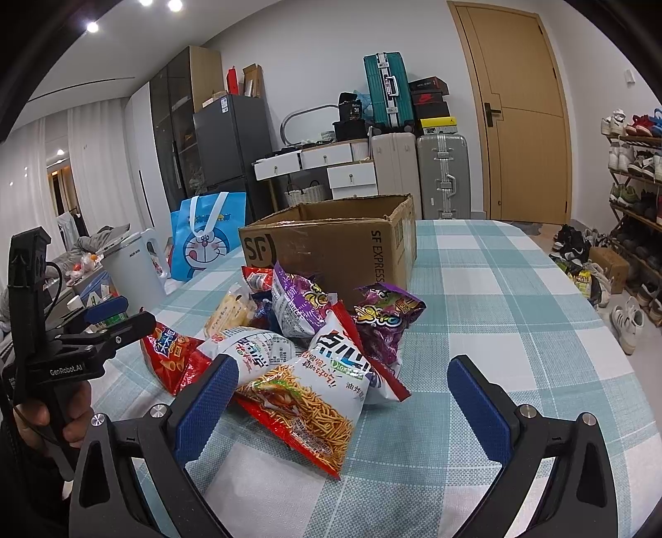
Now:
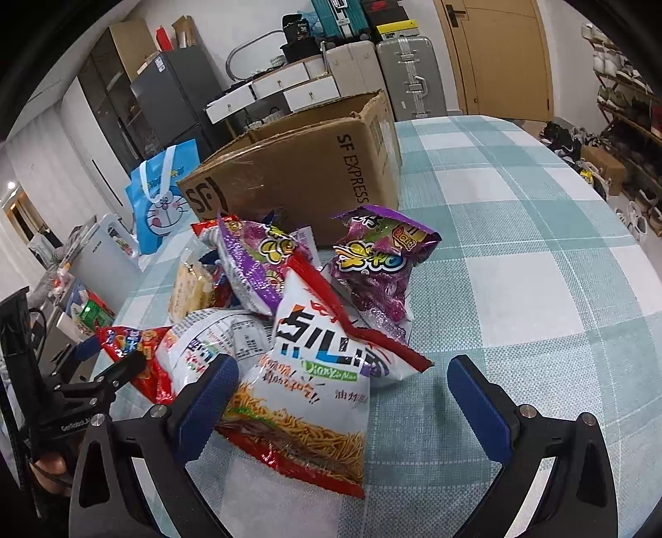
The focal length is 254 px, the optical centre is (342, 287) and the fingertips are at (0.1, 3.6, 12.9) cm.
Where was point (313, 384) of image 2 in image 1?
[335, 375]
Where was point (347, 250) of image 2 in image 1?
[363, 310]
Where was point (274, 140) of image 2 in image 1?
[327, 222]
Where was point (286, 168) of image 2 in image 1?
[333, 245]
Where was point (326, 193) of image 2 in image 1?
[355, 269]
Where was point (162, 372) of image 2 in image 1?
[204, 359]
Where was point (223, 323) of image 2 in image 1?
[267, 334]
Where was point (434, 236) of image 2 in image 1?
[421, 305]
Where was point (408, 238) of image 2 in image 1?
[405, 306]
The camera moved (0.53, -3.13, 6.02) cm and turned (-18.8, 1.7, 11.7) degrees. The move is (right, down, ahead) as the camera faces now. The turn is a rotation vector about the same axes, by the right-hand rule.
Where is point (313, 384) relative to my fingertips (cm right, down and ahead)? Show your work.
Match in image 1: (335, 375)
Lens distortion: small
Corrected for the turn = (335, 375) rotated by (18.8, -1.7, -11.7) degrees = (337, 289)
Shift in y = 289 − 384 = -95 px
Pixels from centre = 289 − 287 = 2 px
Depth = (focal length × move down − pixels from centre × move ahead) / shift = (254 × (-3.13) − 2 × 6.02) / (-95) = (-795.02 − 12.04) / (-95) = -807.06 / (-95) = 8.5 cm
Right of the camera ≈ -1.0 cm
Down from the camera ≈ 3.4 cm
Offset = (right, down, depth) − fingertips = (-1.0, 3.4, 8.5) − (0.1, 3.6, 12.9) = (-1.1, -0.2, -4.4) cm
Between the fingers? maybe
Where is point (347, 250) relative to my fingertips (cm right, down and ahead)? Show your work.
Match in image 1: (363, 310)
Lens distortion: small
Corrected for the turn = (363, 310) rotated by (18.8, -1.7, -11.7) degrees = (352, 222)
Shift in y = 222 − 250 = -28 px
Pixels from centre = 222 − 287 = -65 px
Depth = (focal length × move down − pixels from centre × move ahead) / shift = (254 × (-3.13) − (-65) × 6.02) / (-28) = (-795.02 − (-391.3)) / (-28) = -403.72 / (-28) = 14.4 cm
Right of the camera = (x − centre x) × depth / focal length = (347 − 342) × 14.4 / 254 = 0.3 cm
Down from the camera = (y − centre y) × depth / focal length = (250 − 287) × 14.4 / 254 = -2.1 cm
Offset = (right, down, depth) − fingertips = (0.3, -2.1, 14.4) − (0.1, 3.6, 12.9) = (0.2, -5.7, 1.5) cm
Between the fingers? no
